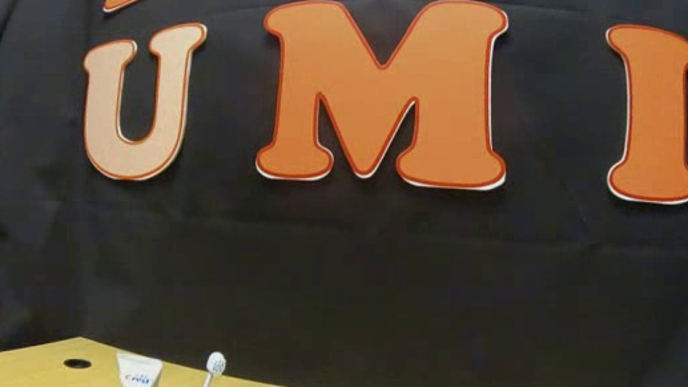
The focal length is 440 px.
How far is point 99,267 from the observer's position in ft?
2.142

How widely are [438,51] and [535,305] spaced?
15.68 inches

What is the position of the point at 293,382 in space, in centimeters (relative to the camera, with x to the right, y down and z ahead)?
(-7.7, 32.3, 58.1)

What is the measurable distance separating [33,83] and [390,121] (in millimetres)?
707

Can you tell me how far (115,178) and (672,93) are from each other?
0.870 m

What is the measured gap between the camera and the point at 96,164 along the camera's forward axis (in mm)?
647

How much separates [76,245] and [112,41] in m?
0.427

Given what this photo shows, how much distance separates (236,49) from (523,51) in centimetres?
40.2

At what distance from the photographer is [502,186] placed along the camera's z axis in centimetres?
50.7

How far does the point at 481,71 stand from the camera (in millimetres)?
508

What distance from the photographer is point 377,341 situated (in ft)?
1.802

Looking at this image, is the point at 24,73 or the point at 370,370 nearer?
the point at 370,370

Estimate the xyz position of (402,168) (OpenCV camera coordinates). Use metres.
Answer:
(0.074, -0.037, 0.531)

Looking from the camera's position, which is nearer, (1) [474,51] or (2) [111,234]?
(1) [474,51]

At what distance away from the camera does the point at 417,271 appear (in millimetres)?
535

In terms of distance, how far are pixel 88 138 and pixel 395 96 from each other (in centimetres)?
53.2

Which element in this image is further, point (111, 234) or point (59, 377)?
point (111, 234)

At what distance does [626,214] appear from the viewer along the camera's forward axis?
0.469 metres

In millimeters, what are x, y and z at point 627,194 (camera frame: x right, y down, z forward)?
(371, -5, 467)

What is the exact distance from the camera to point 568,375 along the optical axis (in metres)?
0.489

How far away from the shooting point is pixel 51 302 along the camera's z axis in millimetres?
679
